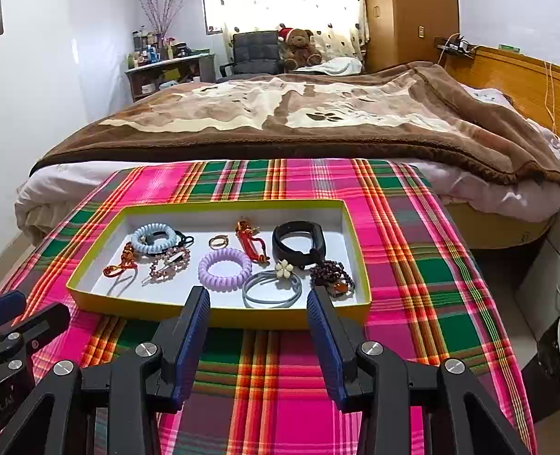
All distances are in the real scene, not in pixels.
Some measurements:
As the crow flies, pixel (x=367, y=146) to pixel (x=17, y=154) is 167 centimeters.
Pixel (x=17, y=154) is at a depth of 102 centimeters.
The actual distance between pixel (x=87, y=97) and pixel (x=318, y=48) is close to 202 centimeters.
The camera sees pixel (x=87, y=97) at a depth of 157 centimeters.
